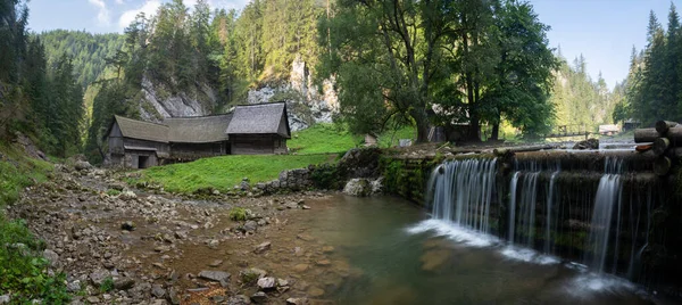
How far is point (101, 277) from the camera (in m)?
5.012
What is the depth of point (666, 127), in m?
5.398
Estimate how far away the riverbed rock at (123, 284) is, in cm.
492.8
